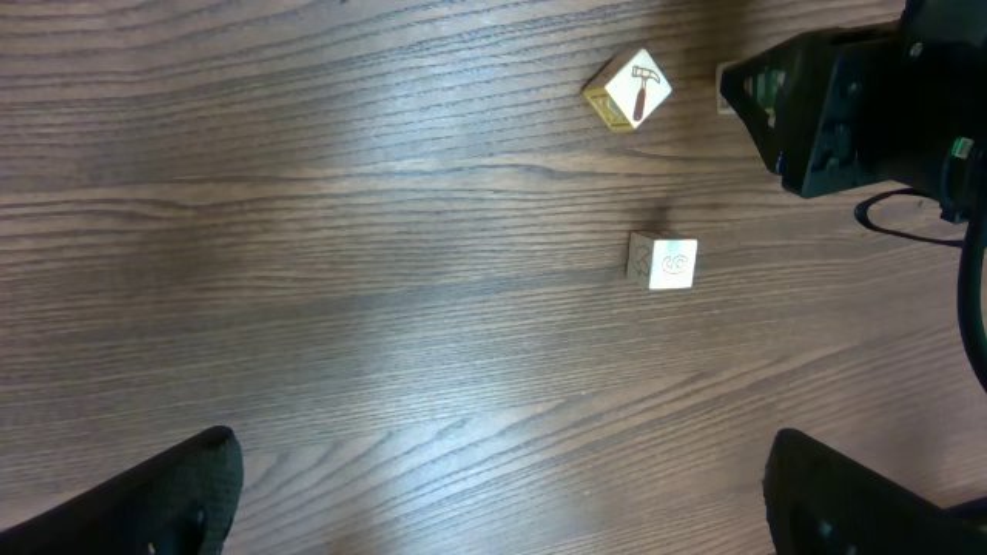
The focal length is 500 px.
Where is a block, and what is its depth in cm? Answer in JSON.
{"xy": [628, 90], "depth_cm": 26.5}
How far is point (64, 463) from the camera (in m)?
0.267
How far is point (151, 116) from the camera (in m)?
0.237
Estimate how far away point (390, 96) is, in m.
0.263
